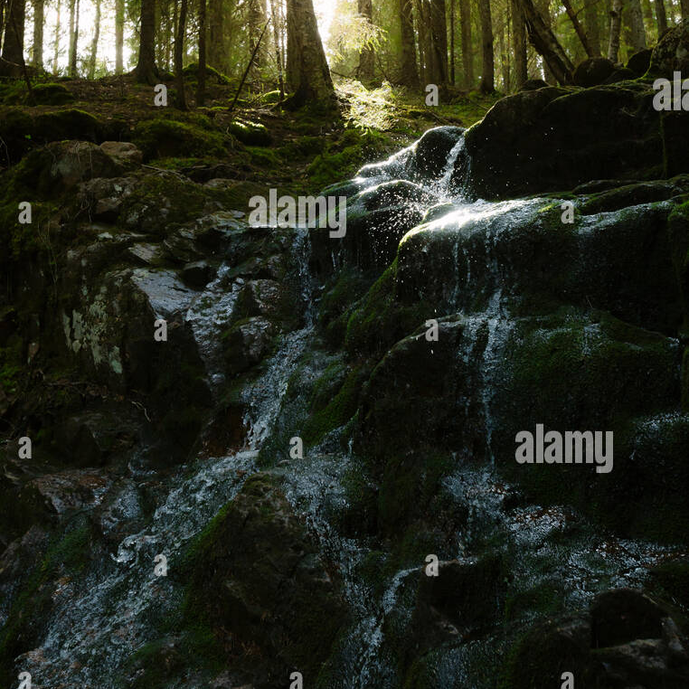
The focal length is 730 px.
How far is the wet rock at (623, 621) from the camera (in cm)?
326.8
